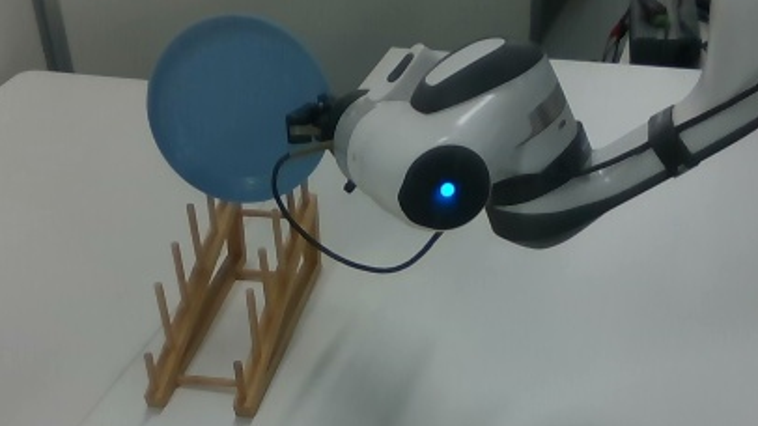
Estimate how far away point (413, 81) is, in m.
0.982
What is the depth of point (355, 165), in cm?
96.4
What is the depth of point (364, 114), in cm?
96.7
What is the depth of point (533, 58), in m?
0.897
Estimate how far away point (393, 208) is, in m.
0.897
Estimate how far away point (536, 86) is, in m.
0.893
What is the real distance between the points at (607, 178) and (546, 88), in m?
0.094
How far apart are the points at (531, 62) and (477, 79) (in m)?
0.045
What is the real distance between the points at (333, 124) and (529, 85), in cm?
21.3
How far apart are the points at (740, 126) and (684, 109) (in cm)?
5.0
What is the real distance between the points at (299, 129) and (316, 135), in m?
0.018
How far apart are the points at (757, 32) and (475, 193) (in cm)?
23.1
